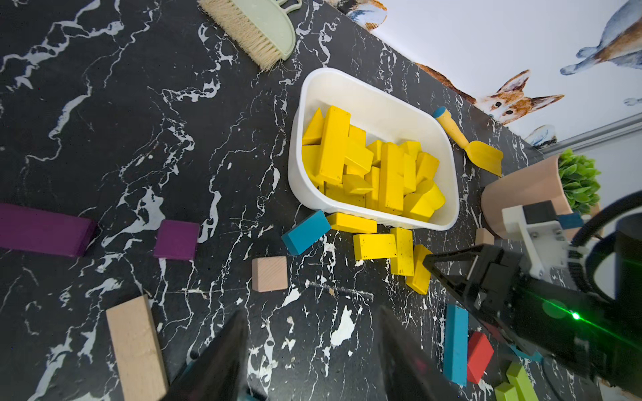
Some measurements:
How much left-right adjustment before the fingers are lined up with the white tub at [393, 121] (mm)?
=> My estimate is 120mm right.
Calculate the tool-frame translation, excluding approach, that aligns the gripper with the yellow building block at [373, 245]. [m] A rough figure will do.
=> It's 0.08m right and 0.10m down in the gripper's frame.
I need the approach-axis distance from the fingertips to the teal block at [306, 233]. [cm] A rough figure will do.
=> 14cm ahead.
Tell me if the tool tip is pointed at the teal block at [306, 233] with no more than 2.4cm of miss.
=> no
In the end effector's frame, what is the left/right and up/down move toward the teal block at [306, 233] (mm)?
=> To line the gripper up with the teal block at [306, 233] in its own frame, it should move 8mm left and 56mm down.
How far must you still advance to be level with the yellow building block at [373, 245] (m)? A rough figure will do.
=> Around 0.17m to go.
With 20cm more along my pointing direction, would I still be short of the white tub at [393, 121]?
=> yes
